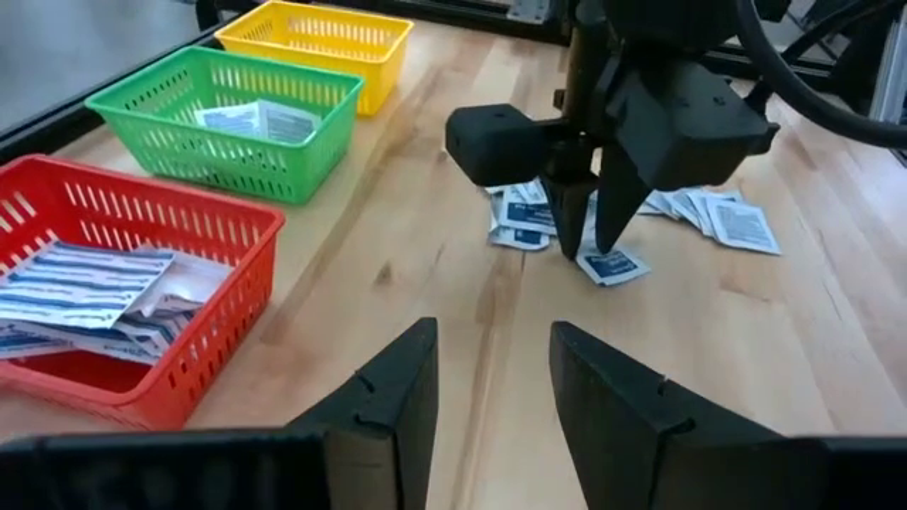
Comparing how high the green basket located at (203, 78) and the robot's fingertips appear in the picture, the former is higher.
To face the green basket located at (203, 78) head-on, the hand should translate 0.220m left and 0.067m up.
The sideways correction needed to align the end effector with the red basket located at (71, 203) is 0.228m left.
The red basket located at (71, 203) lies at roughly 0.255m from the camera.
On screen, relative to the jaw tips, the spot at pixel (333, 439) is lower.
